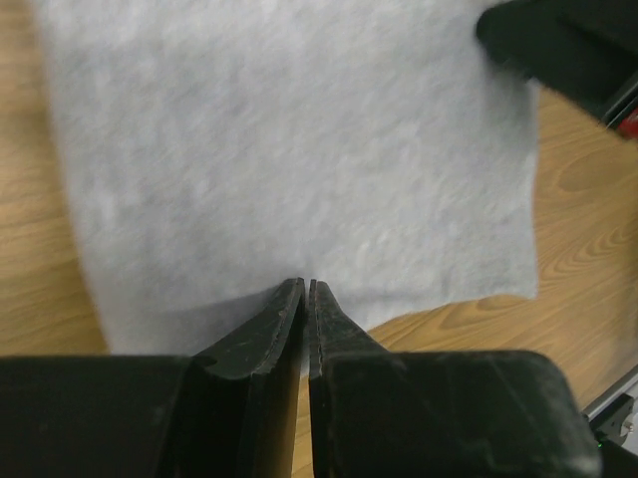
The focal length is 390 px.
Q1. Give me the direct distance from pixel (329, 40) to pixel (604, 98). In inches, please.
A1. 4 in

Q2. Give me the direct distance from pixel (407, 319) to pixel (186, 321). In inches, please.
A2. 5 in

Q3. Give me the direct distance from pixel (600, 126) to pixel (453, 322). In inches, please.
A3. 7 in

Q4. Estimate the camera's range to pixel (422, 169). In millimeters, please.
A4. 196 mm

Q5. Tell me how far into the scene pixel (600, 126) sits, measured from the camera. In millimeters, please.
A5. 287 mm

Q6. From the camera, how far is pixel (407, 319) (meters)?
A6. 0.22 m

